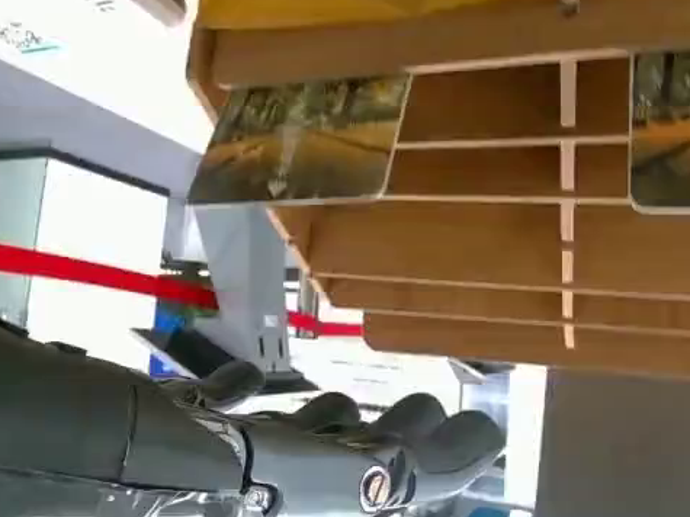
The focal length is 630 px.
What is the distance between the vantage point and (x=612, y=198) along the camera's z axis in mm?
175

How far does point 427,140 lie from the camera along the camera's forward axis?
173 mm

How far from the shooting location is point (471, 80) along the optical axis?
177 millimetres

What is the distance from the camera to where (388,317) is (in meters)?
0.280

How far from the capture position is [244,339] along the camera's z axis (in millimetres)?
1348
